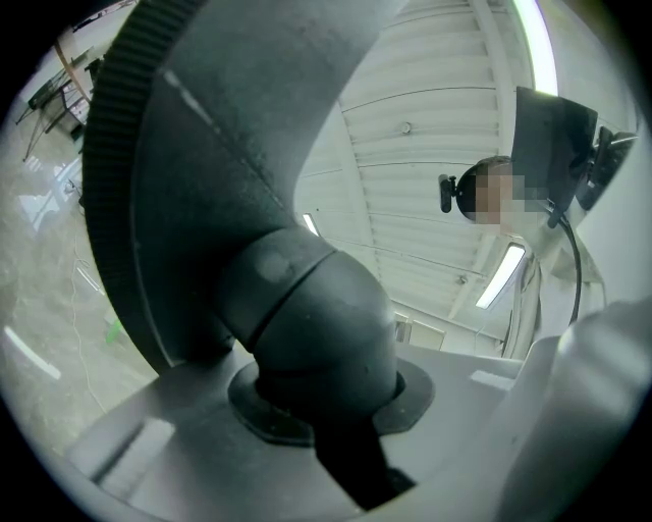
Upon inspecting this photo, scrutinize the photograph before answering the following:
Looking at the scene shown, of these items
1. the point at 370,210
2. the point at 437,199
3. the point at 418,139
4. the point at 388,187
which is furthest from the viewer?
the point at 370,210

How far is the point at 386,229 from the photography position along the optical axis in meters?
2.227

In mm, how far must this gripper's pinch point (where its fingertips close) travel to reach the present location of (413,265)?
2619

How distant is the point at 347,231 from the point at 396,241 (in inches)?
37.90

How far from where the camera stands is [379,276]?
124.46 inches

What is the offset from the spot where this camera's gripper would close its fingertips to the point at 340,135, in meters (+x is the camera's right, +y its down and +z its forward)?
(0.183, -1.532, 1.420)

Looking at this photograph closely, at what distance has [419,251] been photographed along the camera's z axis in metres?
2.044

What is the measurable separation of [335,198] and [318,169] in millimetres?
549

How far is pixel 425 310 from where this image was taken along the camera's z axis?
109.51 inches

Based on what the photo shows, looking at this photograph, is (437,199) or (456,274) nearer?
(437,199)

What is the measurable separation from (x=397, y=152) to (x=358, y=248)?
1.839 m

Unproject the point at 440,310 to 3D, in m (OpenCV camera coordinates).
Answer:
(2.195, 0.971, 2.428)

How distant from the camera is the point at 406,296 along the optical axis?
2912 mm

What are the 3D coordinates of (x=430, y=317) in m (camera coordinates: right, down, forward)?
(2.180, 1.205, 2.694)

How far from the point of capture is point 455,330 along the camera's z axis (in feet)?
7.362

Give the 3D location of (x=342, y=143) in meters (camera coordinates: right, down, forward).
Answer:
(0.219, -1.404, 1.593)

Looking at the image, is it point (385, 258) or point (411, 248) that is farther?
point (385, 258)

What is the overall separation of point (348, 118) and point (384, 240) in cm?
179.3

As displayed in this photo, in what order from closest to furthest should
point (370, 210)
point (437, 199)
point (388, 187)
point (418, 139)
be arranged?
1. point (418, 139)
2. point (437, 199)
3. point (388, 187)
4. point (370, 210)

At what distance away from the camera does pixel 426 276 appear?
2237mm

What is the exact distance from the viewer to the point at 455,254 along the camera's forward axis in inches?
64.08

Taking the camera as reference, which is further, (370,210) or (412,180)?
(370,210)

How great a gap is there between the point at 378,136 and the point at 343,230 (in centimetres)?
177.7

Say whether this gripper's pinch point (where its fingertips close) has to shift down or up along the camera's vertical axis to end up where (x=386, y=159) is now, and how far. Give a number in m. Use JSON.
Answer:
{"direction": "up", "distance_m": 1.192}

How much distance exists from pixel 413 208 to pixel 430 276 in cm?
118.8

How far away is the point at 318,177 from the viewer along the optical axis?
240.6 centimetres
